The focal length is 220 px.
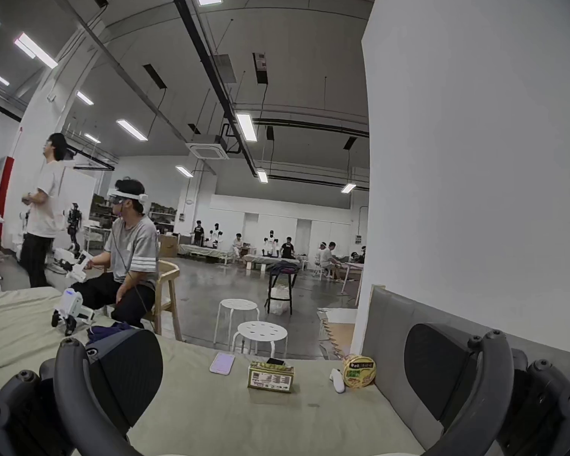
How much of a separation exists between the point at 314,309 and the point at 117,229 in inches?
121.94

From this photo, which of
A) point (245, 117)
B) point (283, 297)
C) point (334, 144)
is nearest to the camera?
point (283, 297)

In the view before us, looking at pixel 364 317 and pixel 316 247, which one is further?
pixel 316 247

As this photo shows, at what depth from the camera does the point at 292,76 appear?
479.5 centimetres

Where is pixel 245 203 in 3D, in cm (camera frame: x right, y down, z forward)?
(-158.7, -100.7, 863.8)

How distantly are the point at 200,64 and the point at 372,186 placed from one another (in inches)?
226.34

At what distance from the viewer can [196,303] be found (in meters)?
2.845

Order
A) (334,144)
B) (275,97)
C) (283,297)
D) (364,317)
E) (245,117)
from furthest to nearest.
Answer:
(334,144)
(275,97)
(245,117)
(283,297)
(364,317)

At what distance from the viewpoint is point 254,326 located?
1271 millimetres

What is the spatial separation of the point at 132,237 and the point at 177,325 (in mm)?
816

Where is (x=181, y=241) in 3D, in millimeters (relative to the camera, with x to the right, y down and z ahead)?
(-4127, 569, 7985)

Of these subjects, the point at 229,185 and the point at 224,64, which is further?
the point at 229,185

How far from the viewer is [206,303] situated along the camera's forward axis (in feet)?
9.752

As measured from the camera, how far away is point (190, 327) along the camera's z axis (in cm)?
201.4

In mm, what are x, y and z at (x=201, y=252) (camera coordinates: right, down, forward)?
(-3132, 926, 7668)

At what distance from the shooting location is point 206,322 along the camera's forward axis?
2.258 metres

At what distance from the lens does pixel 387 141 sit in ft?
3.712

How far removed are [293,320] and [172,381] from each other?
95.02 inches

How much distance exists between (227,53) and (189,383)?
19.752 ft

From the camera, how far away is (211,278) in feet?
15.851

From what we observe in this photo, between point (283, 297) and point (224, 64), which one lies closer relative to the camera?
point (283, 297)

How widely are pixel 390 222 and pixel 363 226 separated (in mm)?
7896

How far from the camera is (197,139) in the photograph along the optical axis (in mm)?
5189
